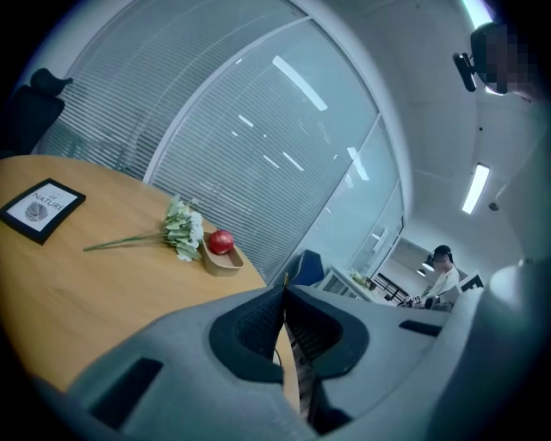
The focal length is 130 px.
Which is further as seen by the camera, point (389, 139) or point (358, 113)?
point (389, 139)

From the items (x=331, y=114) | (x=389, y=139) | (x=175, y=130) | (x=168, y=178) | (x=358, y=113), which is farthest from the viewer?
(x=389, y=139)

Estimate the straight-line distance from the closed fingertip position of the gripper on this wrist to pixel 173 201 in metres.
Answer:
0.363

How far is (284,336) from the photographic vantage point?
256 mm

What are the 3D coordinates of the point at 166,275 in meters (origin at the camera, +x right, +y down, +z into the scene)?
(-0.240, 0.117, 0.217)

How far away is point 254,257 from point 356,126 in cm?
136.2

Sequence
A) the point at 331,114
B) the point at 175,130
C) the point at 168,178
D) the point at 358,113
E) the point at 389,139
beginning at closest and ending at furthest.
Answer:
the point at 175,130 < the point at 168,178 < the point at 331,114 < the point at 358,113 < the point at 389,139

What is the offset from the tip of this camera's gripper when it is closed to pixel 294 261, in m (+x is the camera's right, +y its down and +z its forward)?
(0.128, 0.301, 0.991)

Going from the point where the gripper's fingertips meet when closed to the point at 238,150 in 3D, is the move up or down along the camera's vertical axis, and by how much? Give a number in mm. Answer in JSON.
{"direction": "up", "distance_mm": 426}

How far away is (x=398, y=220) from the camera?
211.6cm

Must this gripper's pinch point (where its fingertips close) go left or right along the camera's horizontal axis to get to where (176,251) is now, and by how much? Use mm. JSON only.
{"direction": "left", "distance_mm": 282}

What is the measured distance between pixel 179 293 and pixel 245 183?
61.8cm

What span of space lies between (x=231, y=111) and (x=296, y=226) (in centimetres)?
84.8

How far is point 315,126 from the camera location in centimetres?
73.2

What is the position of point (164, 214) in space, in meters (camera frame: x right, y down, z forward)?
(-0.412, -0.022, 0.385)

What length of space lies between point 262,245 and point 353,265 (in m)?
1.575

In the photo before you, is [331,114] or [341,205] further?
[341,205]

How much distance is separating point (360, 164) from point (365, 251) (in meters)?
1.367

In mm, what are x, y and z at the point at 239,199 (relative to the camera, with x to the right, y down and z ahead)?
(-222, -124, 728)

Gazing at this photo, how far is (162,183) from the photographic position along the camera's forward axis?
20.34 inches

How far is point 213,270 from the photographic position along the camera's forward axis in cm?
30.9

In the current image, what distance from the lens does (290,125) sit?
674 millimetres

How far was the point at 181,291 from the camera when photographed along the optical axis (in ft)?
0.693

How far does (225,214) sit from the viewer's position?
2.384 ft

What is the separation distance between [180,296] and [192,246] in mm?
135

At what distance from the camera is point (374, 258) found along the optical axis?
2.196 metres

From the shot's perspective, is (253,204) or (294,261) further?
(294,261)
